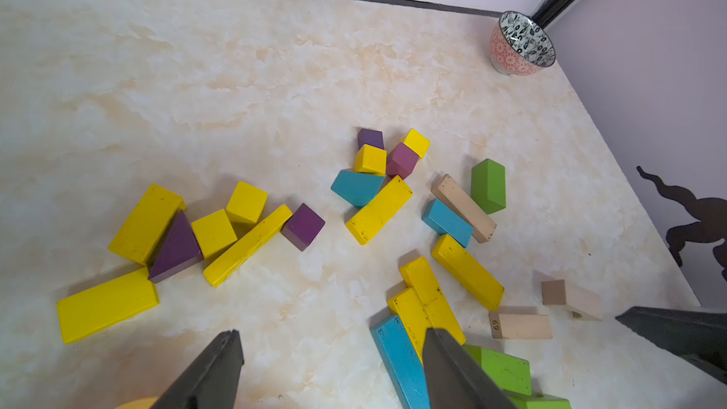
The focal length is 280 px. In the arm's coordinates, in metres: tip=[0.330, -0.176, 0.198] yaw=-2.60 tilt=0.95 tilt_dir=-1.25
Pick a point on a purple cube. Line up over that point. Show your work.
Purple cube: pixel (303, 226)
Spot straight below the gripper: (269, 338)
Offset right in the picture ≈ 0.021 m
Offset up in the picture ≈ 0.090 m
Picture right, in the arm's axes = (cos(yaw), sin(yaw)) = (cos(-2.60), sin(-2.60)) = (-0.857, -0.516)
Picture up, in the arm's axes = (-sin(yaw), cos(yaw)) = (0.516, -0.857)
Move = offset right × picture right + offset up × picture up = 0.021 × (-0.857, -0.516) + 0.090 × (0.516, -0.857) = (0.028, -0.088) m
New position = tip + move = (0.330, -0.176) + (0.028, -0.088) = (0.358, -0.264) m
Distance to move = √(0.028² + (-0.088)²) = 0.092 m
Lined up before moving (within 0.02 m)? 0.092 ≥ 0.02, so no
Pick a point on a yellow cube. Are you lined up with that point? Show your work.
Yellow cube: pixel (246, 203)
Spot straight below the gripper: (269, 338)
Offset right in the picture ≈ -0.034 m
Offset up in the picture ≈ 0.104 m
Picture right, in the arm's axes = (cos(yaw), sin(yaw)) = (cos(-2.60), sin(-2.60)) = (-0.857, -0.516)
Picture up, in the arm's axes = (-sin(yaw), cos(yaw)) = (0.516, -0.857)
Move = offset right × picture right + offset up × picture up = -0.034 × (-0.857, -0.516) + 0.104 × (0.516, -0.857) = (0.083, -0.072) m
New position = tip + move = (0.330, -0.176) + (0.083, -0.072) = (0.413, -0.248) m
Distance to move = √(0.083² + (-0.072)²) = 0.110 m
Lined up (within 0.02 m)? 0.110 ≥ 0.02, so no
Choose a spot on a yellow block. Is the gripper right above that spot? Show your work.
Yellow block: pixel (116, 300)
Spot straight below the gripper: (269, 338)
Offset right in the picture ≈ -0.121 m
Offset up in the picture ≈ 0.025 m
Picture right, in the arm's axes = (cos(yaw), sin(yaw)) = (cos(-2.60), sin(-2.60)) = (-0.857, -0.516)
Picture up, in the arm's axes = (-sin(yaw), cos(yaw)) = (0.516, -0.857)
Move = offset right × picture right + offset up × picture up = -0.121 × (-0.857, -0.516) + 0.025 × (0.516, -0.857) = (0.117, 0.041) m
New position = tip + move = (0.330, -0.176) + (0.117, 0.041) = (0.447, -0.135) m
Distance to move = √(0.117² + 0.041²) = 0.124 m
Lined up (within 0.02 m)? 0.124 ≥ 0.02, so no
